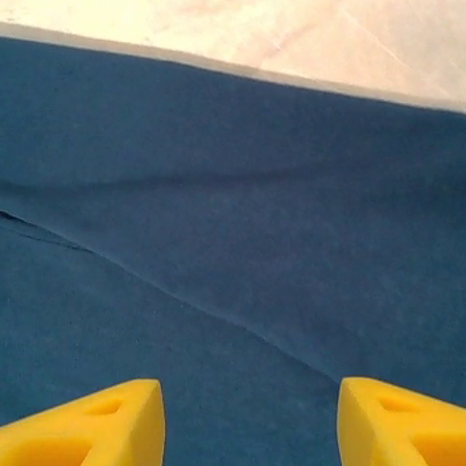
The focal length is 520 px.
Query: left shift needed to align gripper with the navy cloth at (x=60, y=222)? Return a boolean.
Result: true
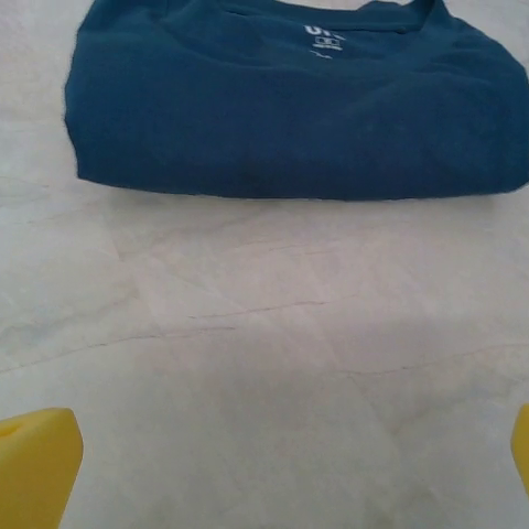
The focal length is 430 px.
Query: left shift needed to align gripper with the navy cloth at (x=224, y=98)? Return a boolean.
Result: true
